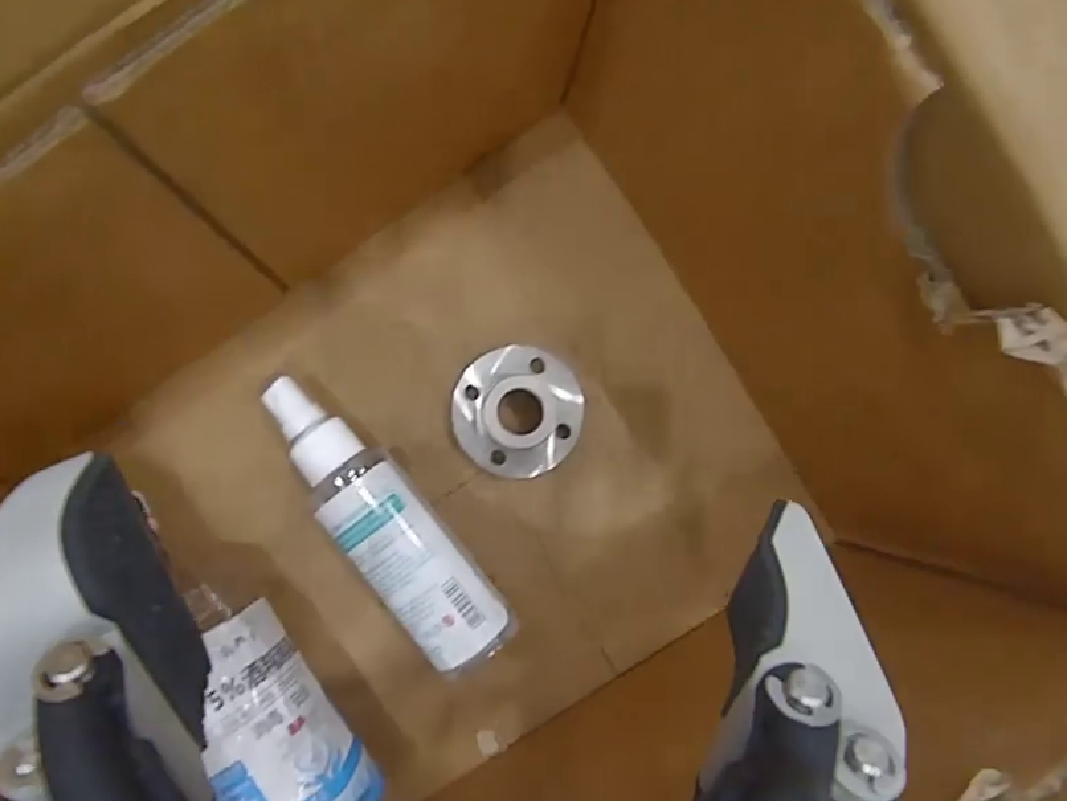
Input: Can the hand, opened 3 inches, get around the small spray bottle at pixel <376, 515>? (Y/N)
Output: Y
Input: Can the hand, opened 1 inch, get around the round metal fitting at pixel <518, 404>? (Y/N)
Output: N
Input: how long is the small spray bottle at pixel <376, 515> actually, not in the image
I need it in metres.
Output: about 0.139 metres
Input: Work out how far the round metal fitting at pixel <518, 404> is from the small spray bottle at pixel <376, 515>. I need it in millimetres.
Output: about 76 millimetres
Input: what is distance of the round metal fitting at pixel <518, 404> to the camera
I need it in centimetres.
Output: about 26.6 centimetres
